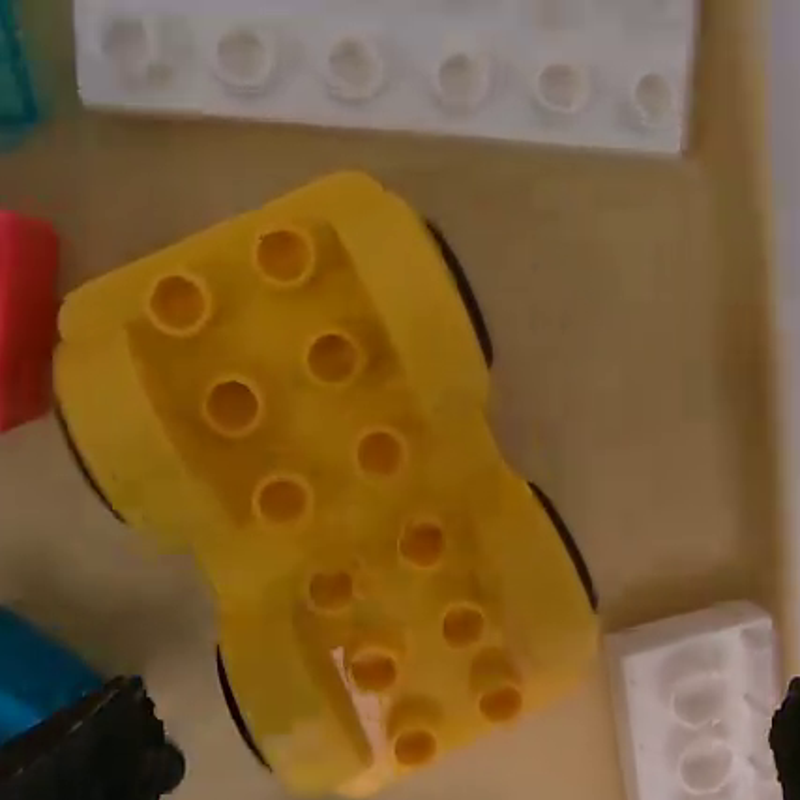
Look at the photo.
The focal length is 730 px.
### If y grows downward from the top of the photo, does the small white block seen at [703, 748] have a bigger y than the long white block seen at [386, 66]?
yes

### After a horizontal flip of the picture, which one should I tell a viewer is the leftmost, the long white block seen at [386, 66] or the small white block seen at [703, 748]?
the small white block

### Should someone behind the camera, looking the same way, grab the small white block seen at [703, 748] with their right or left hand if they want to reach across their body?
left

### If the items were numbered upward starting from the bottom of the picture, which of the long white block seen at [386, 66] or the blue block seen at [0, 692] gets the smaller number?
the blue block

### If I drag the blue block seen at [0, 692] straight away from the long white block seen at [386, 66], which way does it move in the image, left or right?
left

